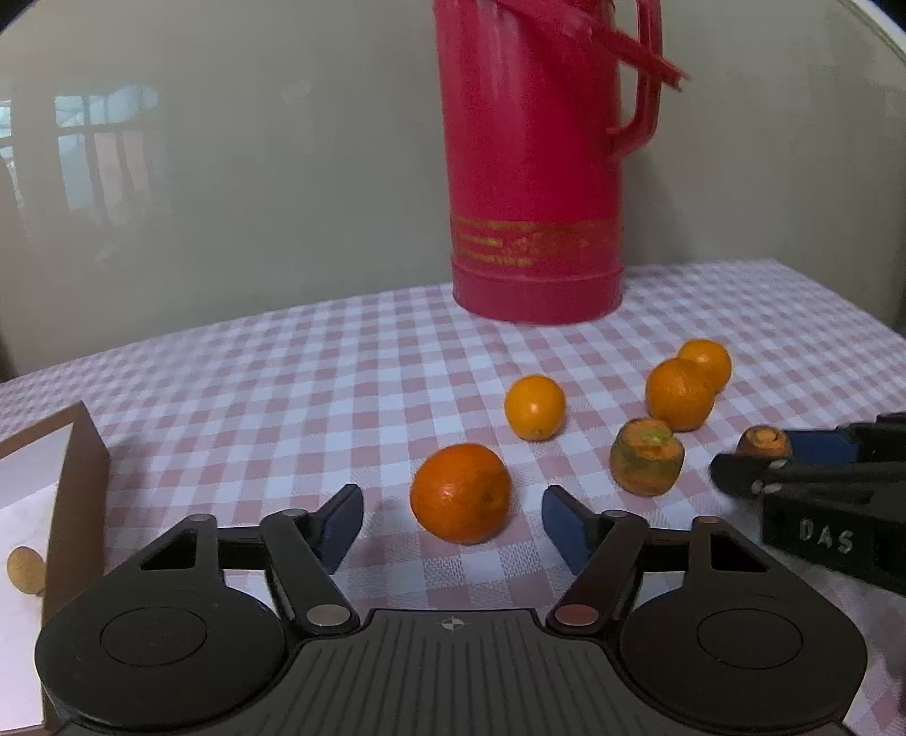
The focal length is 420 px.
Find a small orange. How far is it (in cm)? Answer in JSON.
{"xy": [460, 489], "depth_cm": 14.6}
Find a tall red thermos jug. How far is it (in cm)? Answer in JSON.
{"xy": [536, 136], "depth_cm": 24.7}
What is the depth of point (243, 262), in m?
0.397
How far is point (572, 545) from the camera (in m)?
0.112
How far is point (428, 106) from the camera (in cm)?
34.3
